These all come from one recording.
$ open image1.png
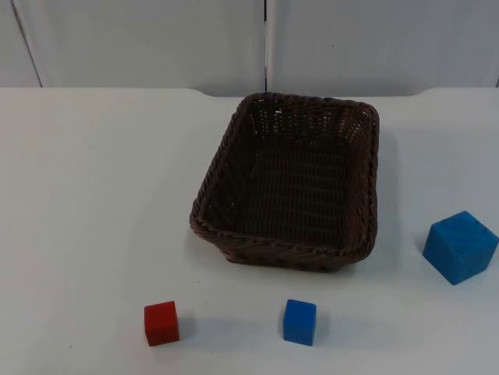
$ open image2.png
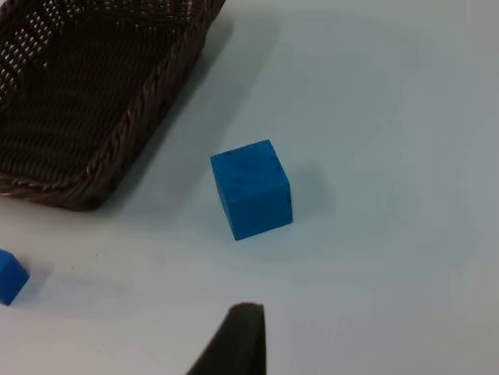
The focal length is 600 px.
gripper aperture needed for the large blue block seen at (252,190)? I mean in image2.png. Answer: about 5.2 cm
